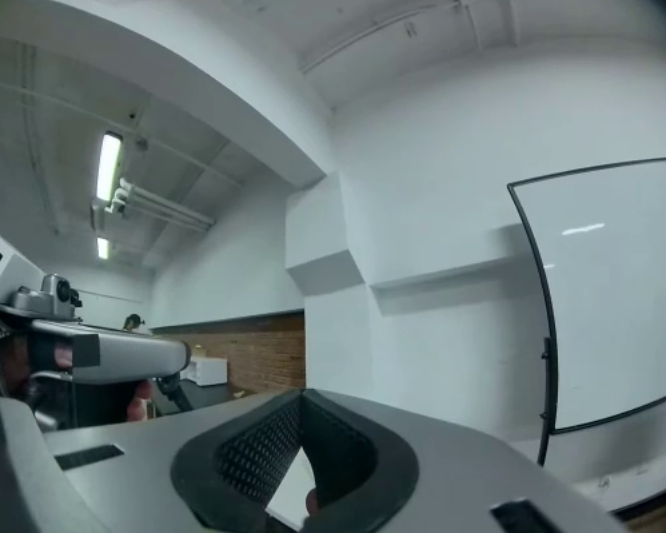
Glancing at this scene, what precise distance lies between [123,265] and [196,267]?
3724mm

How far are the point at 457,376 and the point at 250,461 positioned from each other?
105.3cm

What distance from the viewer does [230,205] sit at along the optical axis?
232.5 centimetres

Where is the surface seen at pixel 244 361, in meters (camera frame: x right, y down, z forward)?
(-0.813, 0.881, 1.635)

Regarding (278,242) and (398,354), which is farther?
(278,242)

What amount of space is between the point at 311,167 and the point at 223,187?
186.8 cm

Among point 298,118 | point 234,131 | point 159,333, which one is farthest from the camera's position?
point 159,333

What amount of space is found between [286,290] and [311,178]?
0.76 m

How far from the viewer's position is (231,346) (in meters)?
1.80

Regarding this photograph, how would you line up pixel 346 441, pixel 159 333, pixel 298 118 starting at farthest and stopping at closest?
pixel 159 333, pixel 298 118, pixel 346 441

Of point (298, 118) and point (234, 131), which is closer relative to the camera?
point (234, 131)

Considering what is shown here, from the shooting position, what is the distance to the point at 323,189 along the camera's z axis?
3.735ft

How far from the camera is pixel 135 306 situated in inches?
145.28

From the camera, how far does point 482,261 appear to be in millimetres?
759

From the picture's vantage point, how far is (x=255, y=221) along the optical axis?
185.7cm

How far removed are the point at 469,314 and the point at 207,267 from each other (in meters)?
2.62

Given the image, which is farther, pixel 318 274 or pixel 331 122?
pixel 331 122

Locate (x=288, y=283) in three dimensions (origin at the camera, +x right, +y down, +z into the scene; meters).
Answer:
(-0.307, 0.120, 1.378)

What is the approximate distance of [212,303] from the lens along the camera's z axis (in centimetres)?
195.1

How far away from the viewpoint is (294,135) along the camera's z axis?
3.147 feet

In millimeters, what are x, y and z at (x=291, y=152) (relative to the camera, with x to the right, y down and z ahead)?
(-207, -609, 998)

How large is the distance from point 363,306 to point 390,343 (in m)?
0.27

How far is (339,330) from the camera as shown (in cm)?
100.2
